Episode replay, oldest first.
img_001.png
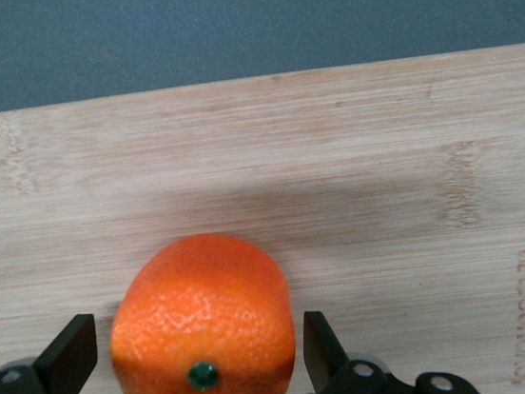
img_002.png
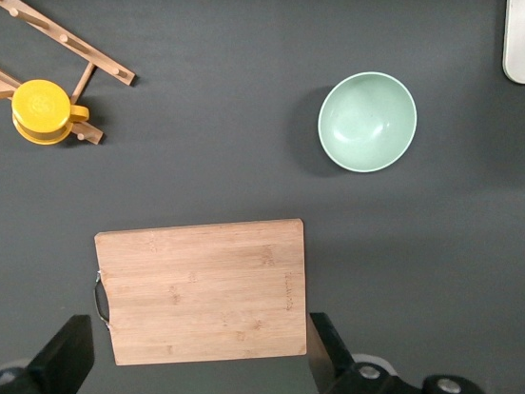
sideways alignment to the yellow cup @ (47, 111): 0.21 m left
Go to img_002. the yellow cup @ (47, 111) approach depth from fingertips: 0.30 m
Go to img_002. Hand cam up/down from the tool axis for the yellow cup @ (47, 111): up
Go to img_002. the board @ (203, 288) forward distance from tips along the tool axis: 0.43 m
